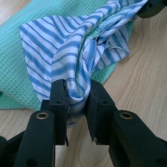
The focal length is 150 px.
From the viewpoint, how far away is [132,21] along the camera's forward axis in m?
0.17

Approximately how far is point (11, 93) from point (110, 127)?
0.223ft

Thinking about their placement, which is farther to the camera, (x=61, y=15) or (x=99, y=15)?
(x=61, y=15)

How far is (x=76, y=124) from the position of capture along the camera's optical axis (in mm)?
126

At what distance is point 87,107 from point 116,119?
0.087 ft

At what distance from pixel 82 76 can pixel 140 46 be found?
0.313ft

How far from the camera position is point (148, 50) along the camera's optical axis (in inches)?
6.39

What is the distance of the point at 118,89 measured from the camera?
143mm

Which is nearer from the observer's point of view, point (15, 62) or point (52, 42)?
point (15, 62)

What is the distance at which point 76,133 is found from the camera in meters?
0.12

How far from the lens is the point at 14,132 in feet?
0.39

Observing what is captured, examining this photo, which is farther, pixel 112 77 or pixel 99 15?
pixel 112 77

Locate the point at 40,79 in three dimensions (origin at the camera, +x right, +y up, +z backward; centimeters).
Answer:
(-3.2, 0.3, -10.9)

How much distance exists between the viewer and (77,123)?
12.6 cm

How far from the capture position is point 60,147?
11.8cm

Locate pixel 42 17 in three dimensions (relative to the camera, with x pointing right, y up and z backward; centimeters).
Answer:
(-3.5, 5.6, -12.5)

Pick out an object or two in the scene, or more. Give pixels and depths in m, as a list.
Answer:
- striped cloth (68, 48): 0.100 m

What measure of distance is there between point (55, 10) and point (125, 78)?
0.298 feet
